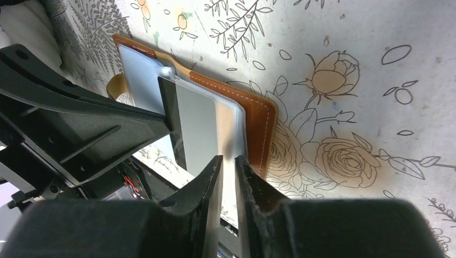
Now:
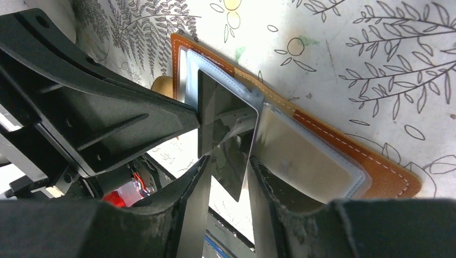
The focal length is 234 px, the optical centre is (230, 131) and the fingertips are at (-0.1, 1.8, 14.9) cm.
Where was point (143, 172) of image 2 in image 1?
[131, 174]
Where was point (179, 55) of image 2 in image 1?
[120, 52]
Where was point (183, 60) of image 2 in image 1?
[124, 56]
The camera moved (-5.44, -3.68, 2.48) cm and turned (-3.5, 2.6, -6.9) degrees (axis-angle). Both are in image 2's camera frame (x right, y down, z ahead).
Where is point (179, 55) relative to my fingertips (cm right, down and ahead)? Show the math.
Match in image 1: (120, 52)
Lens distortion: small
With the camera's turn undone = (120, 52) rotated by (3.5, -2.6, 6.9) degrees = (116, 20)
Shift in x = 116 - 179 = -63 px
Pixels from centre = 116 - 230 = -114 px
Depth = (focal length * move right - pixels from centre * move ahead) / shift = (234 * (-5.44) - (-114) * 2.48) / (-63) = (-1272.96 - (-282.72)) / (-63) = -990.24 / (-63) = 15.7 cm
Right of the camera = (x - centre x) * depth / focal length = (179 - 230) * 15.7 / 234 = -3.4 cm
Down from the camera = (y - centre y) * depth / focal length = (55 - 131) * 15.7 / 234 = -5.1 cm
From the fingertips = (right, down, depth) - fingertips = (-3.4, -5.1, 15.7) - (-0.1, 1.8, 14.9) = (-3.3, -6.9, 0.8) cm
Would the fingertips close on that exact spot? no
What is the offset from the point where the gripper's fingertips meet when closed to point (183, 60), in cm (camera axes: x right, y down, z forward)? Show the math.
Match in image 1: (124, 56)
Lens distortion: small
With the camera's turn undone = (124, 56) rotated by (3.5, -2.6, 6.9) degrees = (119, 25)
Shift in x = 119 - 183 = -64 px
Pixels from centre = 119 - 230 = -111 px
Depth = (focal length * move right - pixels from centre * move ahead) / shift = (234 * (-5.44) - (-111) * 2.48) / (-64) = (-1272.96 - (-275.28)) / (-64) = -997.68 / (-64) = 15.6 cm
Right of the camera = (x - centre x) * depth / focal length = (183 - 230) * 15.6 / 234 = -3.1 cm
Down from the camera = (y - centre y) * depth / focal length = (60 - 131) * 15.6 / 234 = -4.7 cm
From the fingertips = (right, down, depth) - fingertips = (-3.1, -4.7, 15.6) - (-0.1, 1.8, 14.9) = (-3.0, -6.5, 0.7) cm
Would the fingertips close on that exact spot? no
